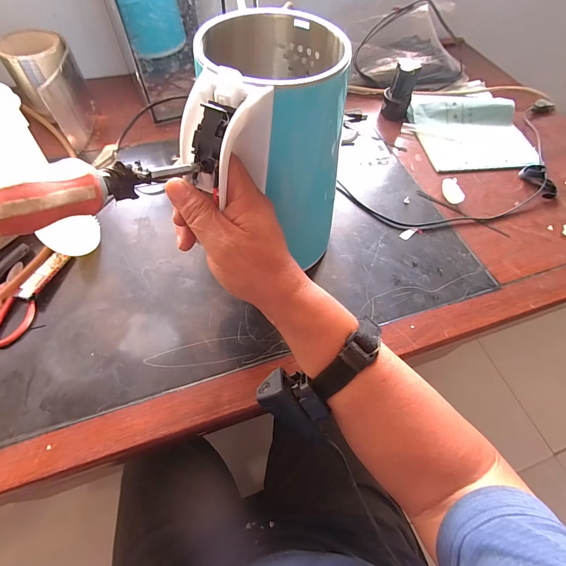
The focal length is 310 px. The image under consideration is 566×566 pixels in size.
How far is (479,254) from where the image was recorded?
43.5 centimetres

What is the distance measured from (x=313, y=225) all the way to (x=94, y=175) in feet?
0.832

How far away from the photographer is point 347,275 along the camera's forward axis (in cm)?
39.9

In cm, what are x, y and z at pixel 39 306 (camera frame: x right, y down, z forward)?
(-28.2, 2.7, 36.2)

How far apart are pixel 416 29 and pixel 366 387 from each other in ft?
2.541

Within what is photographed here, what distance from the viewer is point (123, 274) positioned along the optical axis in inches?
15.19

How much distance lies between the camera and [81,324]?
350 millimetres

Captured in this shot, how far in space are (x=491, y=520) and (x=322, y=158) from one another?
308 millimetres

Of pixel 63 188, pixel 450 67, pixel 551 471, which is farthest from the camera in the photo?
pixel 551 471

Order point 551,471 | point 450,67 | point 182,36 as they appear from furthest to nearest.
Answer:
point 551,471 → point 450,67 → point 182,36

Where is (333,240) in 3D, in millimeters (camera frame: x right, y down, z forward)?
(69, -58, 427)

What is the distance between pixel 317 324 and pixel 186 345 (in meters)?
0.172

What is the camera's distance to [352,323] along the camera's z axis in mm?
252

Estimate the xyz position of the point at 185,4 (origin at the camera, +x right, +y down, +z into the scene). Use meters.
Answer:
(-0.132, -0.377, 0.422)

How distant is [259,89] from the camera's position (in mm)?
208

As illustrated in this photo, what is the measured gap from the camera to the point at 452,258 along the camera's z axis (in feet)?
1.389

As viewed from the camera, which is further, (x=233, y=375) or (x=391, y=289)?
(x=391, y=289)

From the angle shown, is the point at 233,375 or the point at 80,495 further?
the point at 80,495

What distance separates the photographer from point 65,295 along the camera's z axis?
37.2 cm

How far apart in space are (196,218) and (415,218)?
34.6 cm

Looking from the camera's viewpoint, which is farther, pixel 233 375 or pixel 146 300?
pixel 146 300

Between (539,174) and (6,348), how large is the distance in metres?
0.750

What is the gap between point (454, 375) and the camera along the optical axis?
3.277ft
